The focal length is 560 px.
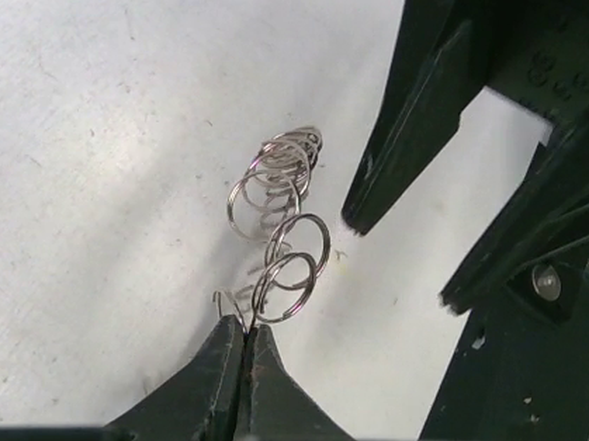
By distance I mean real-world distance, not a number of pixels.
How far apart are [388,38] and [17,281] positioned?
1.068 feet

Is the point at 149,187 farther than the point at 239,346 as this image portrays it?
Yes

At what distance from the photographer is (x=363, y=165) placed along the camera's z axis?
0.621 ft

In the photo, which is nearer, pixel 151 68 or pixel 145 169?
pixel 145 169

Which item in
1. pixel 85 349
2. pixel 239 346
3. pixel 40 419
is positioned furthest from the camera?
pixel 85 349

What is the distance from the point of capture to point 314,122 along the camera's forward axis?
38.4 cm

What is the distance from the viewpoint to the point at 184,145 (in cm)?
33.3

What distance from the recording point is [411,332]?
1.196 ft

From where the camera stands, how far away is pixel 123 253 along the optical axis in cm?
29.4

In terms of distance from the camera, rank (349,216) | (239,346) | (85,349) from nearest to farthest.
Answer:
(239,346) < (349,216) < (85,349)

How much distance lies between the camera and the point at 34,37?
0.312m

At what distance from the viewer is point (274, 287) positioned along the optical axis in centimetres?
32.9

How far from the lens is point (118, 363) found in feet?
0.898

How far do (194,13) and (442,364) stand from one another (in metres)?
0.283

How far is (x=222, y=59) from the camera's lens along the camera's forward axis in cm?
36.7

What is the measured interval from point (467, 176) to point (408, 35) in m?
0.285

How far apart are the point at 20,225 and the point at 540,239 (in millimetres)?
238

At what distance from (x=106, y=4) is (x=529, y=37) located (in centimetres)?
26.5

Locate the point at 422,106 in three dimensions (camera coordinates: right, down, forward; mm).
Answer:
(38, -34, 173)

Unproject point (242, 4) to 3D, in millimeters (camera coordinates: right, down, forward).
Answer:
(-36, -147, 389)

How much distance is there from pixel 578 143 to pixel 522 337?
0.978 feet

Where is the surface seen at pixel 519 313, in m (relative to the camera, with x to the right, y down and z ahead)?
(0.167, 0.070, 0.415)

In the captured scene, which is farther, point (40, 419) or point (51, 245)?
point (51, 245)
